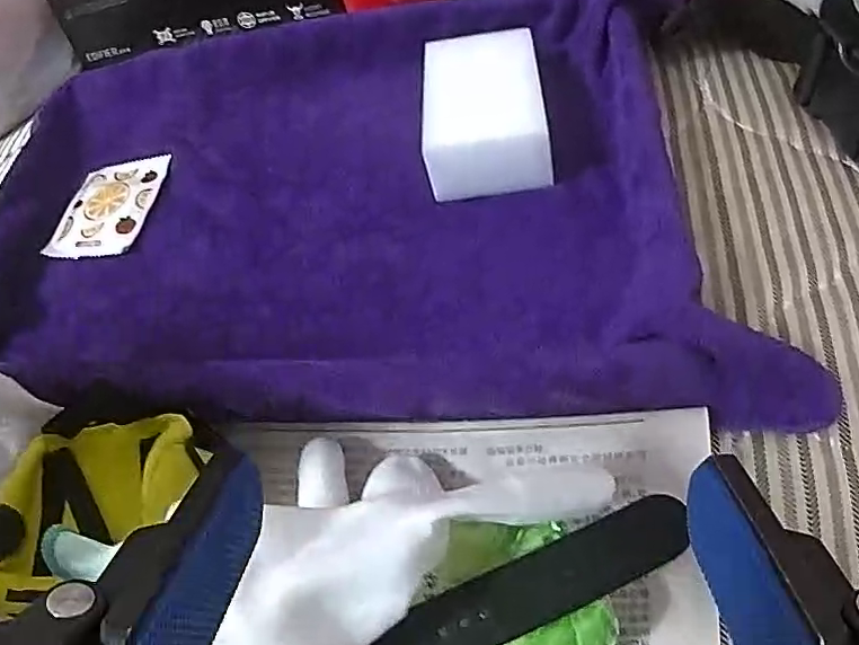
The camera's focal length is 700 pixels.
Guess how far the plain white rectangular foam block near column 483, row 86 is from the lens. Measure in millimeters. around 286 mm
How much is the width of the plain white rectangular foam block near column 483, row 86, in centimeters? around 5 cm
